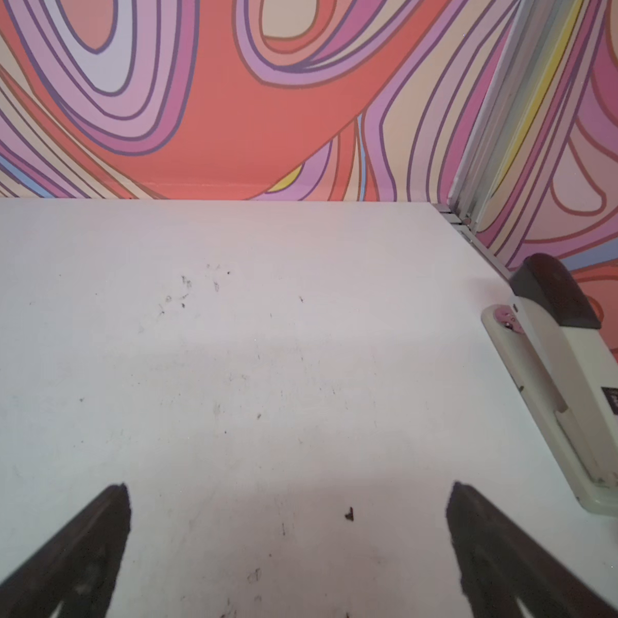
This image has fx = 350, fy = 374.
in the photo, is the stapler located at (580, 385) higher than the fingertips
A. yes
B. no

A

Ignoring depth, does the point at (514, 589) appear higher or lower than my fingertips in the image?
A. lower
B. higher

A

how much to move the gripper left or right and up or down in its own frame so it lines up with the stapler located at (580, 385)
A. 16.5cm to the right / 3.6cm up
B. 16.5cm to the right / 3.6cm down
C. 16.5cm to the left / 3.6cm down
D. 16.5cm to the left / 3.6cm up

B

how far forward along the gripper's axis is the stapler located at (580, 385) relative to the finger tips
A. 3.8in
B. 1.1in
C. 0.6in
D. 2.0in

A

